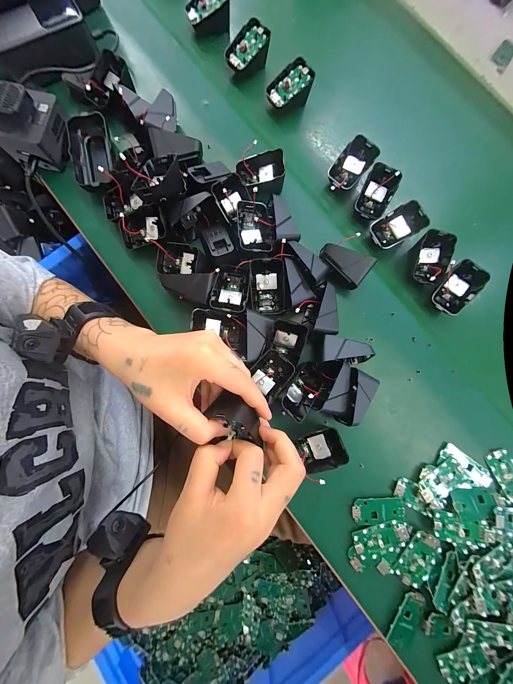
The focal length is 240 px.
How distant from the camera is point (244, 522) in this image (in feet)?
0.522

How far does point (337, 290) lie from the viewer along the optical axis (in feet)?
1.096

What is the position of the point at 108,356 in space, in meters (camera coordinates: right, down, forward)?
(-0.131, 0.013, 0.211)

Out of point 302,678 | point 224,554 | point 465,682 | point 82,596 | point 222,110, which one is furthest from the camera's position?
point 302,678

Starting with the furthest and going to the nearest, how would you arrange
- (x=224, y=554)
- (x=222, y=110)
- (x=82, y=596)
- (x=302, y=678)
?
(x=302, y=678), (x=222, y=110), (x=82, y=596), (x=224, y=554)

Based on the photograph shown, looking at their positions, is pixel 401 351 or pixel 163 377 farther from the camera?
pixel 401 351

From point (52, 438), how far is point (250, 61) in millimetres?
570

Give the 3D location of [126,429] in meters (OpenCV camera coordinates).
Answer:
(-0.196, 0.132, 0.359)

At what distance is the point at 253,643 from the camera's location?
54.2 centimetres

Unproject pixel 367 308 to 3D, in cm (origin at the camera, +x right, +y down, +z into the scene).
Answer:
(15.6, -4.7, 33.6)

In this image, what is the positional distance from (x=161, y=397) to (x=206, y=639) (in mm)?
714

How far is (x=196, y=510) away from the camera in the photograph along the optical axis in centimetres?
17.2

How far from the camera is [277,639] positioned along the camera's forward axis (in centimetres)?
55.3

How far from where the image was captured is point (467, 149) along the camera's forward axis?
0.489 metres

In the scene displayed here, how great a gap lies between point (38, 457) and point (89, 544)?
0.350 ft

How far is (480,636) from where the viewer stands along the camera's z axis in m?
0.270

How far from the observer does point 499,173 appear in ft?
1.646

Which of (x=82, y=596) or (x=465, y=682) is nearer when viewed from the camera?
(x=82, y=596)

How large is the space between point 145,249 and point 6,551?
321 millimetres

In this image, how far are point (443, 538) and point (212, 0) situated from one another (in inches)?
32.74

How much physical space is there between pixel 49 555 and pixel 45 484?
5.8cm

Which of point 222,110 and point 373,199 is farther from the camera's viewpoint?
point 222,110

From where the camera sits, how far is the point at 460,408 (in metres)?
0.320
